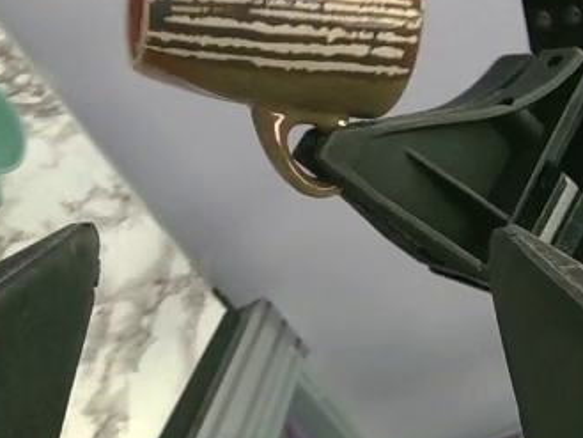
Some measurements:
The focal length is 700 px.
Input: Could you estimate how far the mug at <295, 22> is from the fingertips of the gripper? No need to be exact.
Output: 9 cm
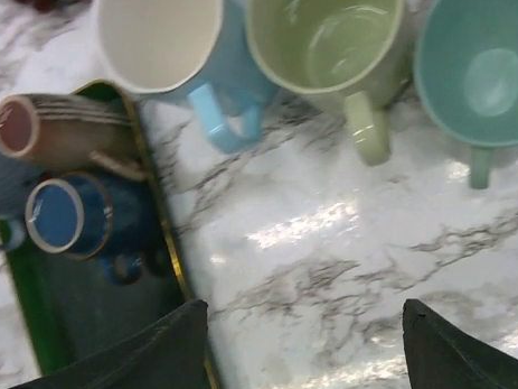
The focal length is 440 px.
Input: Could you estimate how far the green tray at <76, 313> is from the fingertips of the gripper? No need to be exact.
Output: 35 cm
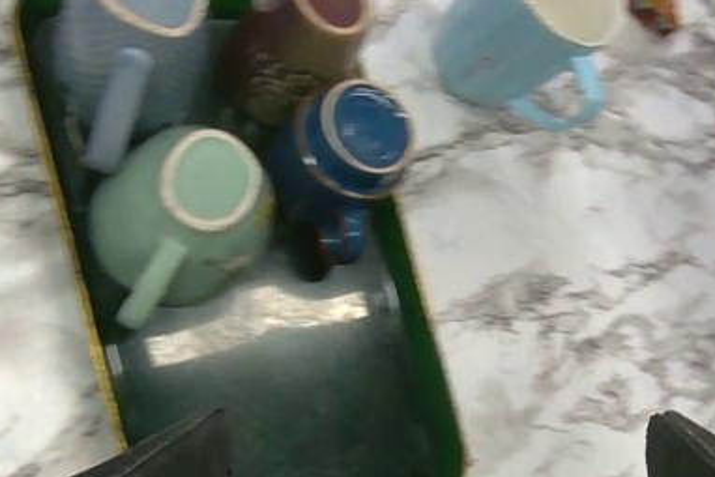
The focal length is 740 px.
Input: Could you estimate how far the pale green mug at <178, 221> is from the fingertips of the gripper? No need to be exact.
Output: 23 cm
